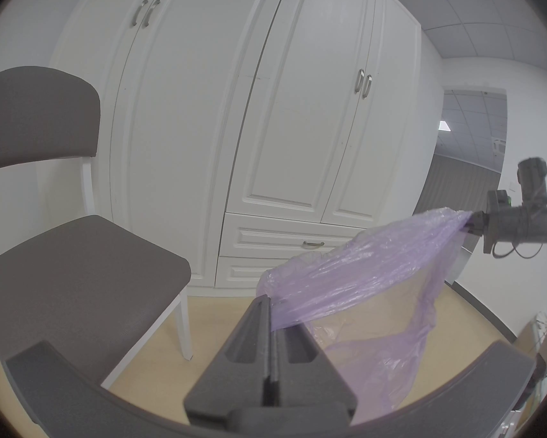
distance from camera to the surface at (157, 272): 9.6 inches
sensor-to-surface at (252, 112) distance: 17.3 inches
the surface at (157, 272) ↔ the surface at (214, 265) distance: 15.9 inches
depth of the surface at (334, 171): 24.2 inches
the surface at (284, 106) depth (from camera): 18.0 inches
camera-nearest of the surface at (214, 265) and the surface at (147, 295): the surface at (147, 295)
